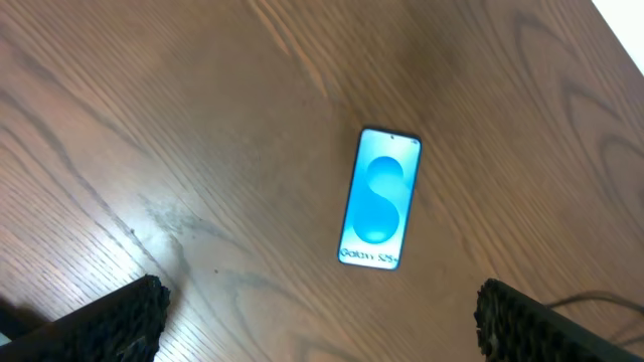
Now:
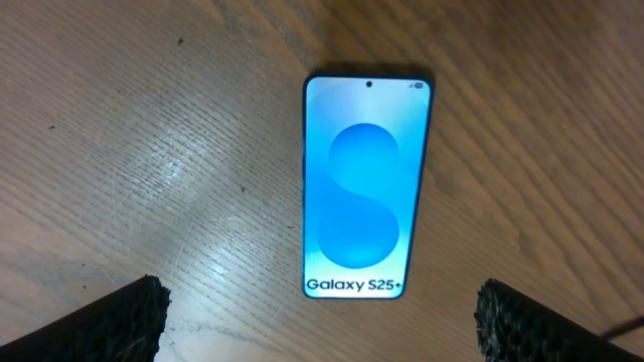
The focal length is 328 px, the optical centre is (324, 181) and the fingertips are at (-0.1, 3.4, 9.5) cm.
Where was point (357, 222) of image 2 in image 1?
[377, 213]
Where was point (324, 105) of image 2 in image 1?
[369, 143]
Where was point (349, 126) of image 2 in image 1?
[380, 156]
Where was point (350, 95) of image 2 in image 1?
[382, 141]
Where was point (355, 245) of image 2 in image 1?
[374, 228]
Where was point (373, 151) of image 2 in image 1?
[390, 172]
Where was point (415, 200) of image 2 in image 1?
[409, 204]
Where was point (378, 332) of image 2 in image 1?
[378, 299]
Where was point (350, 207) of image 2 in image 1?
[374, 202]
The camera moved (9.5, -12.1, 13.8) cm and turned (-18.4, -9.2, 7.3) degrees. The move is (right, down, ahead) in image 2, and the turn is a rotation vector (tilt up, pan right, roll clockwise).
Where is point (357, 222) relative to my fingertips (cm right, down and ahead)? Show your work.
Same point in image 1: (377, 213)
Lens distortion: small
Without the rotation = (377, 213) rotated by (18.4, 9.2, -7.3) degrees = (432, 94)
Disparity in y = 94 - 222 = -128 px
Pixels from centre = 94 - 181 = -87 px
Depth = (focal length × move down - pixels from centre × move ahead) / disparity = (328 × (-12.1) - (-87) × 13.8) / (-128) = (-3968.8 - (-1200.6)) / (-128) = -2768.2 / (-128) = 21.6 cm
Right of the camera = (x - centre x) × depth / focal length = (357 - 324) × 21.6 / 328 = 2.2 cm
Down from the camera = (y - centre y) × depth / focal length = (222 - 181) × 21.6 / 328 = 2.7 cm
From the fingertips = (right, down, depth) - fingertips = (2.2, 2.7, 21.6) - (-0.1, 3.4, 9.5) = (2.3, -0.7, 12.1) cm
Would the fingertips close on that exact spot? no
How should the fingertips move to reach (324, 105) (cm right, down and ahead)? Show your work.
Same point in image 1: (369, 143)
Lens distortion: small
Without the rotation = (369, 143) rotated by (18.4, 9.2, -7.3) degrees = (419, 14)
Disparity in x = 419 - 324 = 95 px
Pixels from centre = 419 - 324 = 95 px
Depth = (focal length × move right - pixels from centre × move ahead) / disparity = (328 × 9.5 - 95 × 13.8) / 95 = (3116 - 1311) / 95 = 1805 / 95 = 19.0 cm
Right of the camera = (x - centre x) × depth / focal length = (324 - 324) × 19.0 / 328 = 0.0 cm
Down from the camera = (y - centre y) × depth / focal length = (105 - 181) × 19.0 / 328 = -4.4 cm
From the fingertips = (right, down, depth) - fingertips = (0.0, -4.4, 19.0) - (-0.1, 3.4, 9.5) = (0.1, -7.8, 9.5) cm
Would the fingertips close on that exact spot? no
